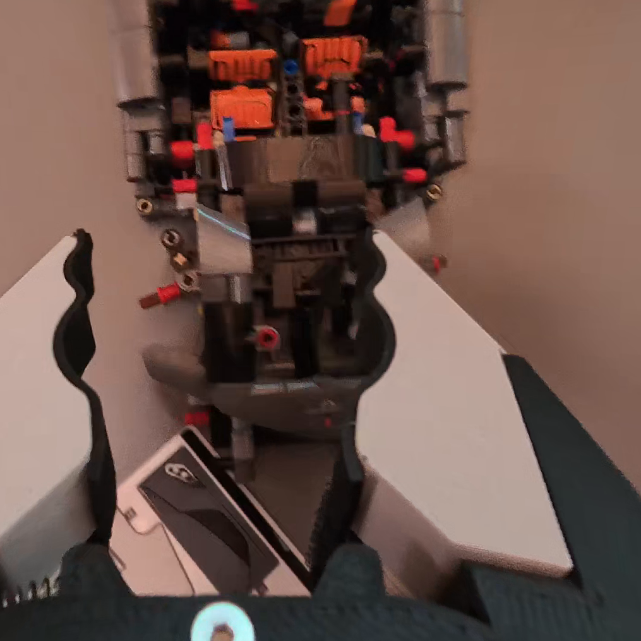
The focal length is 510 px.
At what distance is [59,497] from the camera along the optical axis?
6.3 centimetres

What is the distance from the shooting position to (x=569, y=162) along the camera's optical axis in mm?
232

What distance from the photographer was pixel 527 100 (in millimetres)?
230

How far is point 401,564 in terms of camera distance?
0.240 feet

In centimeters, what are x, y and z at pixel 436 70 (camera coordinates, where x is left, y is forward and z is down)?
(-3.6, 17.5, -8.5)

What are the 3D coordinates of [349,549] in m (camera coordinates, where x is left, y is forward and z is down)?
(-0.002, 0.064, 0.026)

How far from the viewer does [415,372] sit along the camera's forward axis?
9.1cm

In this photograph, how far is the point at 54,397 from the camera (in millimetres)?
75

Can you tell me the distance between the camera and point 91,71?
19.2 centimetres

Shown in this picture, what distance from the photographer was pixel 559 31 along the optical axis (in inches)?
9.26

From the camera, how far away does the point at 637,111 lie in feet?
0.787
